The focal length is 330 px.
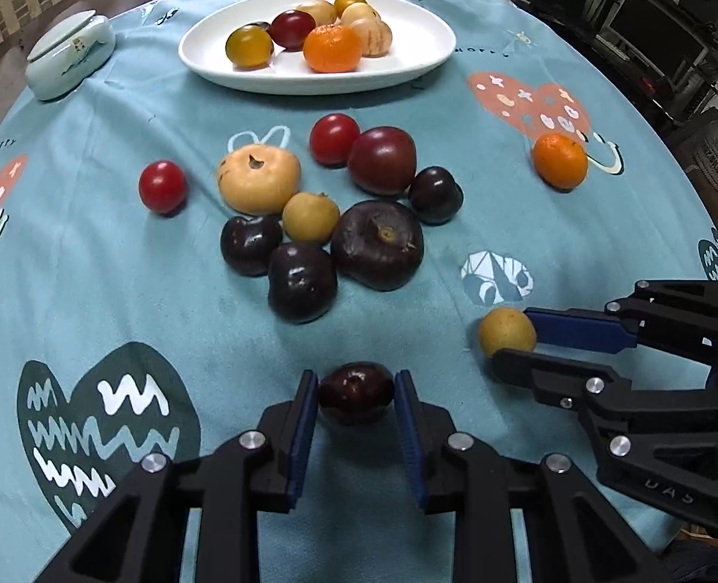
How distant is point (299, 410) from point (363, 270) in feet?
0.24

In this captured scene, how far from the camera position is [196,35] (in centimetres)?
21.6

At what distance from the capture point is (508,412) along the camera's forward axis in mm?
142

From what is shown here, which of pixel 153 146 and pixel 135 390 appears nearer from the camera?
pixel 135 390

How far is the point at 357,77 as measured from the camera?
18.0 cm

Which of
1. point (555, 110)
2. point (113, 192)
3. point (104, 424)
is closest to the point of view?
point (104, 424)

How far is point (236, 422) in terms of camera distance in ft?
0.42

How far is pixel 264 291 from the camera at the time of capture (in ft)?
0.51

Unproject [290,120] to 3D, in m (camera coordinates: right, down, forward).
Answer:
(-0.047, -0.118, 0.201)

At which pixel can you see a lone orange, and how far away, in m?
(559, 162), 0.186 m

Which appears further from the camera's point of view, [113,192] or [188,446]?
[113,192]

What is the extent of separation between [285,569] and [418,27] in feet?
1.44

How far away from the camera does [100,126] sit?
0.20 metres

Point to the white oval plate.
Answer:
(409,60)

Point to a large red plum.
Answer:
(383, 159)

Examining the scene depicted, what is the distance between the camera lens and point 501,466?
2.56 inches

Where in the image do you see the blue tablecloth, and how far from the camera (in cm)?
(88, 255), 15.2 cm

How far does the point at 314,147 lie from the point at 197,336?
12.3cm

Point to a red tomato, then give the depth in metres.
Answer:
(335,139), 0.173 metres

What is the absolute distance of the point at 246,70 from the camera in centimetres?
21.9

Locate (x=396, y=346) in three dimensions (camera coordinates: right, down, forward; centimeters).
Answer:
(1.7, 2.6, 15.1)

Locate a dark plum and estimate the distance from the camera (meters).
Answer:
(356, 393), 0.118 meters

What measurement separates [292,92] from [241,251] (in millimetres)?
128
